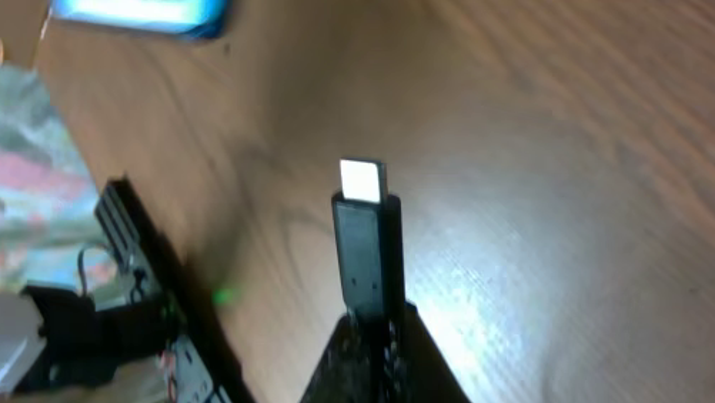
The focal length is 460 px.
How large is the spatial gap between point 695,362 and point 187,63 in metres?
0.518

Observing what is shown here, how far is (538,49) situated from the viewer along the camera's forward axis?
11.63 inches

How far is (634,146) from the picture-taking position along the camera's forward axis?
0.266 metres

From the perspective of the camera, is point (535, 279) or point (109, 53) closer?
point (535, 279)

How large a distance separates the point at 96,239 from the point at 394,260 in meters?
1.252

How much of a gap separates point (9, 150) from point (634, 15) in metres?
1.006

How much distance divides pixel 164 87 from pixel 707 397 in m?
0.561

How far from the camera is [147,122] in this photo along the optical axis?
56.2 centimetres

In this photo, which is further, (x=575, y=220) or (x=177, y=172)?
(x=177, y=172)

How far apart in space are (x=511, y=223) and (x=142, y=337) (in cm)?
36.7

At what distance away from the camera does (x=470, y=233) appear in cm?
32.8

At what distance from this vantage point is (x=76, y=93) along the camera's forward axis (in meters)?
0.671

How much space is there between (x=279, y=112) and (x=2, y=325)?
276 mm

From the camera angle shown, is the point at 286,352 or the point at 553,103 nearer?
the point at 553,103

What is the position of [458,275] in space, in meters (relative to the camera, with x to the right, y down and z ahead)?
(0.073, 0.052, 0.334)

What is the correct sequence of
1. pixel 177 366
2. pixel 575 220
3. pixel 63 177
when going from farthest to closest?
pixel 63 177
pixel 177 366
pixel 575 220

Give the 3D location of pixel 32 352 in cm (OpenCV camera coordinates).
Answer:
(-25.3, 11.7, 36.8)

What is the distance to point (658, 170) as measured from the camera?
260 millimetres

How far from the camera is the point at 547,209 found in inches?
11.70

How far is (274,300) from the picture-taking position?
0.444 m

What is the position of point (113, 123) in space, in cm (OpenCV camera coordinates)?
(-32.2, -10.3, 61.0)

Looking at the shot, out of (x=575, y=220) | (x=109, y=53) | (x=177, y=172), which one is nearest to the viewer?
(x=575, y=220)

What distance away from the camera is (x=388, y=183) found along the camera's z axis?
36.5 cm
